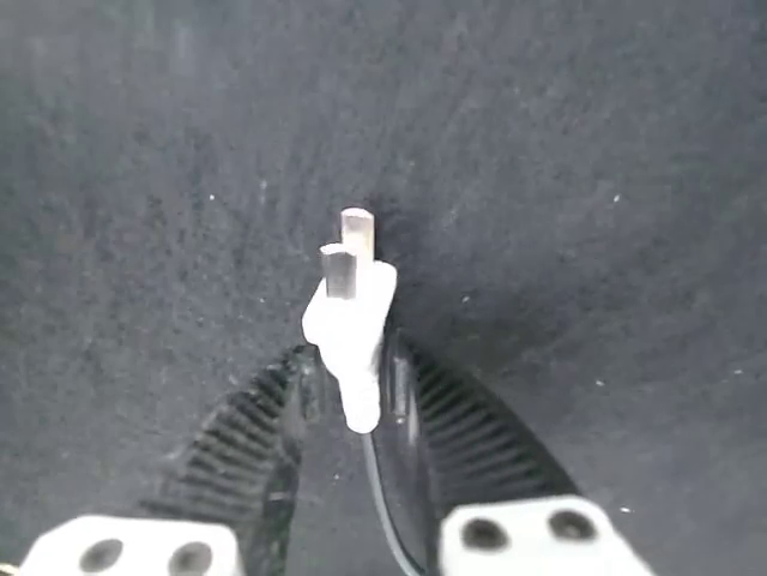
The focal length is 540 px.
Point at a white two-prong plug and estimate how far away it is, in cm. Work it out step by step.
Position in the image: (350, 317)
Endpoints: (304, 314), (384, 323)
Size in the image = √((384 − 304)² + (323 − 314)²) = 81 px
Physical size ≈ 1.7 cm
Distance from the camera = focal length × physical size / size in the image = 540 × 1.7 / 81 = 11.3 cm
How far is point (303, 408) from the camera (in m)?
0.114
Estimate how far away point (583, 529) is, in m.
0.077
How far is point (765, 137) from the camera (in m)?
0.098
